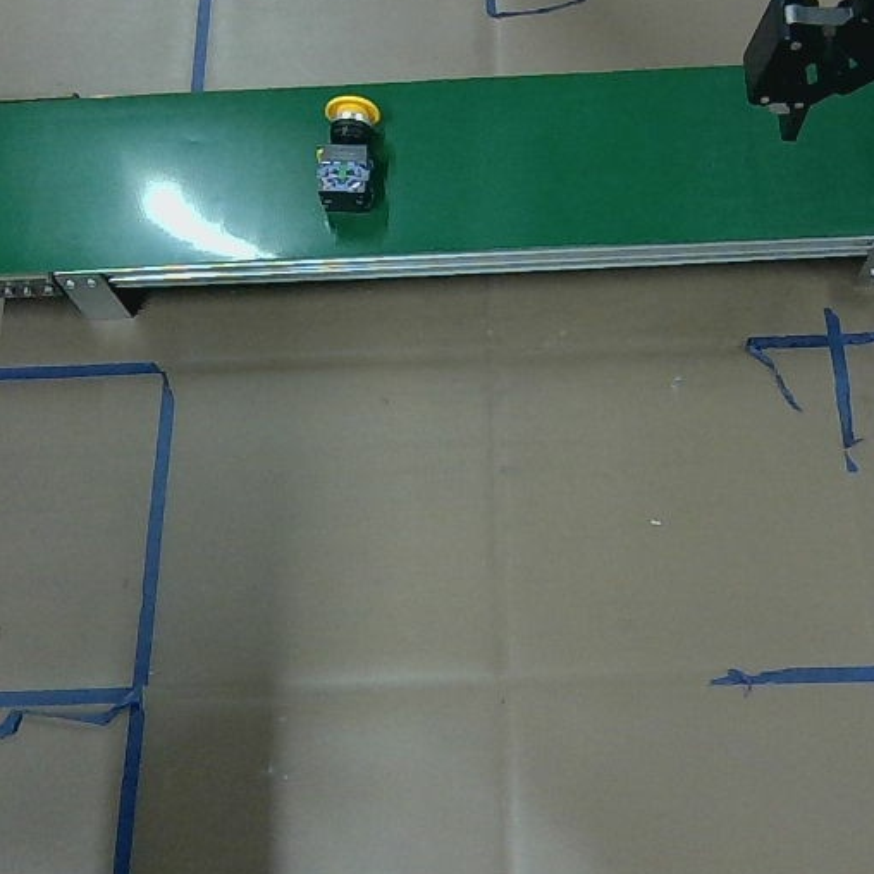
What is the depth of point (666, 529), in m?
0.825
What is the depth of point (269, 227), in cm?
86.2
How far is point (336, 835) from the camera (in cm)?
75.3
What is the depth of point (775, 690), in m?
0.775
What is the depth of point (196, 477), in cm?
85.8
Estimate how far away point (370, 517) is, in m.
0.838
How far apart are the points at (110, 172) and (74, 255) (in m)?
0.072
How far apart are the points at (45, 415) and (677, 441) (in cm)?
46.0
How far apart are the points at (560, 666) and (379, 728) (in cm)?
12.4
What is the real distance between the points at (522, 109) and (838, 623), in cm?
42.8
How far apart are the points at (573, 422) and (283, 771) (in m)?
0.308
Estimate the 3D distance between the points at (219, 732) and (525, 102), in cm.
49.4
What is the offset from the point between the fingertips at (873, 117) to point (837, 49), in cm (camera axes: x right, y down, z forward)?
-4.1, -1.7, -7.2
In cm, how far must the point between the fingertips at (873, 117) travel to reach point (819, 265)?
26.0
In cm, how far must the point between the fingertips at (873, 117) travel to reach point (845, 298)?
26.8
